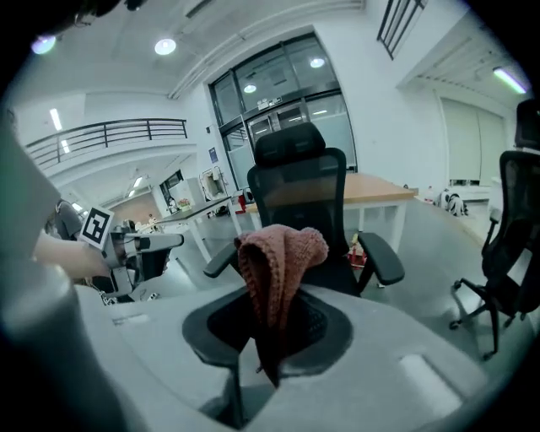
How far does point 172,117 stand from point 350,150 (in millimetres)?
5348

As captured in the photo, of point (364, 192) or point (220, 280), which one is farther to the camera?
point (220, 280)

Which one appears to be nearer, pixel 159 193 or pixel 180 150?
pixel 180 150

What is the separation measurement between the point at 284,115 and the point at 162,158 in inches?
154.69

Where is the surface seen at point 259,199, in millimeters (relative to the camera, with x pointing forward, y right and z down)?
(707, -65, -111)

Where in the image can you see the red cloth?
(283, 253)

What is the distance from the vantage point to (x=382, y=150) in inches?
76.57

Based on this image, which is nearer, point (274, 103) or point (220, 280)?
point (220, 280)

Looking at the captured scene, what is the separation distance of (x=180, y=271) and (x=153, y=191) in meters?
7.023

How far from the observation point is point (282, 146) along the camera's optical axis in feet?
1.926

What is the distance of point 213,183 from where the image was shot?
3627 millimetres

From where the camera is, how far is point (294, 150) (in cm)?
57.8

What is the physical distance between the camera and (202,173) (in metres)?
3.771

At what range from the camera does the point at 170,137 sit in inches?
117.34

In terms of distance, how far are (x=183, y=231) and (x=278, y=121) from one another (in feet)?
13.504

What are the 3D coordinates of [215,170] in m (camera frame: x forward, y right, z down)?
(3.458, -1.629, -1.454)

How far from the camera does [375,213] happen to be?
180.4 centimetres

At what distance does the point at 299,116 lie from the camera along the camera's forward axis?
8.239 ft
